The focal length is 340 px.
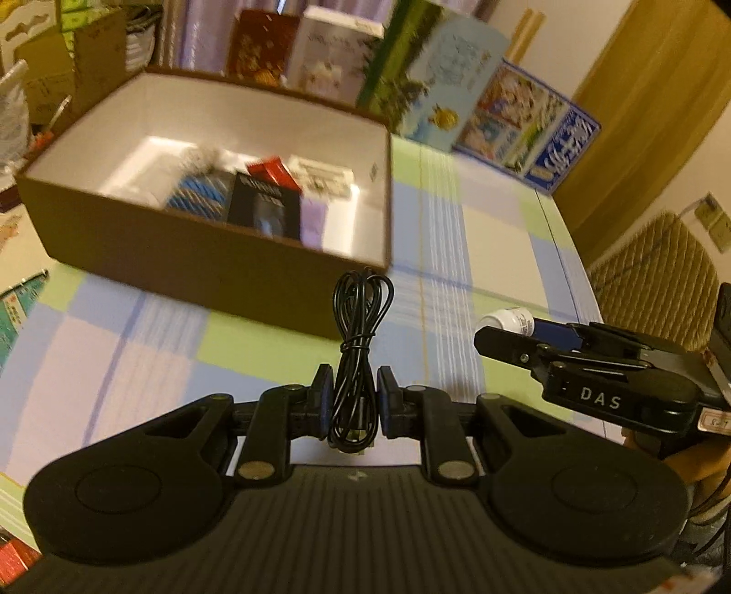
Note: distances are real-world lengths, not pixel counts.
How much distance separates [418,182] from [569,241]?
370 millimetres

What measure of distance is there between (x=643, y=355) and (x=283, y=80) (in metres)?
0.65

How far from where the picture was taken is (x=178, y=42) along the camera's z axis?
107.7cm

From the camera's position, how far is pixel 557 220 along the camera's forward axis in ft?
2.14

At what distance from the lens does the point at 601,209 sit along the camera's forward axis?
84.0cm

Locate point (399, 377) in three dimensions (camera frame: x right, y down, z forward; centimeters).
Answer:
(4.1, 8.6, 32.6)

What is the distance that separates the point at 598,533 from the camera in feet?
0.11

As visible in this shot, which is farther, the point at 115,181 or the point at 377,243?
the point at 115,181

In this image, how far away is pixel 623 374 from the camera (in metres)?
0.12

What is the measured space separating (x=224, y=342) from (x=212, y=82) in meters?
0.32

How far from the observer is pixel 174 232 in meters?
0.22

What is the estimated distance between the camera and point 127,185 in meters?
0.34

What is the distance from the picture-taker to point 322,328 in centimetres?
30.7

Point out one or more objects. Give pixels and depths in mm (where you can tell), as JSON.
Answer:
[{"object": "coiled black cable", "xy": [359, 347]}, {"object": "open box", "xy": [206, 269], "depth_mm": 251}, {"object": "cloth", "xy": [494, 229], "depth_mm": 533}]

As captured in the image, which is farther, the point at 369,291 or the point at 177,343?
the point at 177,343

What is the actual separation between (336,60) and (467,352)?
501 millimetres

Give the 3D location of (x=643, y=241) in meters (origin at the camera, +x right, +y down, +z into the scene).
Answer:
(0.869, -0.144, 0.755)
